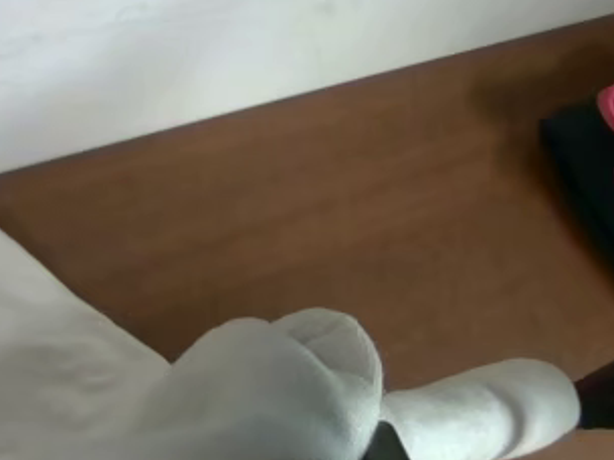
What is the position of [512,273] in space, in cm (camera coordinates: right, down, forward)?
(16.7, 3.5, 52.2)

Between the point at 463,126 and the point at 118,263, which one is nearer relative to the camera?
the point at 118,263

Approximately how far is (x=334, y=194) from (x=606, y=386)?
1.144ft

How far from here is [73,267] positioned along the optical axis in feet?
1.599

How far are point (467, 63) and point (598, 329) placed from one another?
0.283 m

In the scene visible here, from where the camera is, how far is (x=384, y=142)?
22.56 inches

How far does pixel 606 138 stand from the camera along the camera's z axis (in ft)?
1.788

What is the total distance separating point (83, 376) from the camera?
44.8cm

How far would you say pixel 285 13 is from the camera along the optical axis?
0.490 m

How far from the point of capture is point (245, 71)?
0.530m

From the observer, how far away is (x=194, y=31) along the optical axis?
468 mm

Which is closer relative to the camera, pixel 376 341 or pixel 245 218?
pixel 376 341

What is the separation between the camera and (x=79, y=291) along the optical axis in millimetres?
479

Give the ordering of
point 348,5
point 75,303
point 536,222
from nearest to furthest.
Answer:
1. point 75,303
2. point 348,5
3. point 536,222

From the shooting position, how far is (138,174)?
0.530m

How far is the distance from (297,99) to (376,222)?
0.138m

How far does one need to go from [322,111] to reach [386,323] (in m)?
0.203

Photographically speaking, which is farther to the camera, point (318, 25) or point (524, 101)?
point (524, 101)

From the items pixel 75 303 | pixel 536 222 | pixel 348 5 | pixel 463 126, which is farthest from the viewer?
pixel 463 126

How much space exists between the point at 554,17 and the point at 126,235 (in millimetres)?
471

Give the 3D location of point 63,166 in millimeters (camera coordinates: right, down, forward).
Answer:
(-189, -50, 526)

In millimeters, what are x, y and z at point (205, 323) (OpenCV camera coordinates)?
(-72, 67, 477)

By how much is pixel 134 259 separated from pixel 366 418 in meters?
0.431
